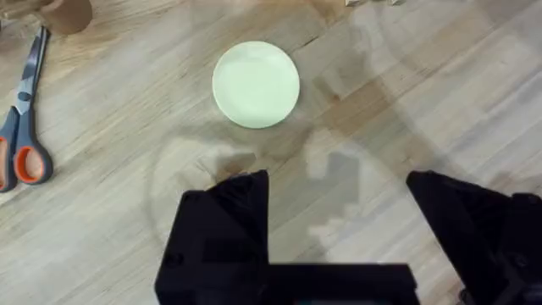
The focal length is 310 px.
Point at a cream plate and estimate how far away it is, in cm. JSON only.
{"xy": [256, 85], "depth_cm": 41.0}
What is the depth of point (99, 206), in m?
0.39
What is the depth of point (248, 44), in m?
0.41
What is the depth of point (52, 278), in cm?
38.6
